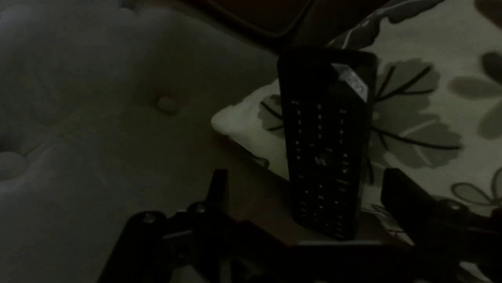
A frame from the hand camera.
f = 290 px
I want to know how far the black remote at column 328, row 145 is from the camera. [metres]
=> 0.19
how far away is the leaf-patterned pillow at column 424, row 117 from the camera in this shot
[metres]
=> 0.18
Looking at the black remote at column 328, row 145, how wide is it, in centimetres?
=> 5
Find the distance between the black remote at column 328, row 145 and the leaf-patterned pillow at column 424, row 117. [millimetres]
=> 61
